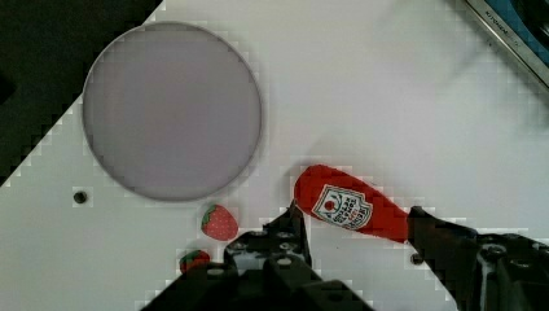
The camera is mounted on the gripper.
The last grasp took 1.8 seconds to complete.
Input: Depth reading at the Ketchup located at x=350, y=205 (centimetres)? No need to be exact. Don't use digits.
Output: fifty-two centimetres
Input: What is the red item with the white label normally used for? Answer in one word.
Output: Seasoning
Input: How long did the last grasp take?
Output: The last grasp took 1.8 seconds.
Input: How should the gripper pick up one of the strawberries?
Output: Close on it gently with light pressure so it isn't squashed or bruised.
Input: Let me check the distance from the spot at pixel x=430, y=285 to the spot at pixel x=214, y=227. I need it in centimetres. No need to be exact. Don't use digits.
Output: thirty-two centimetres
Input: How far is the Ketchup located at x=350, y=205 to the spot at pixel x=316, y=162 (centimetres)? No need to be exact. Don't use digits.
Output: seven centimetres
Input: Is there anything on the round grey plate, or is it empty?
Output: It is empty.
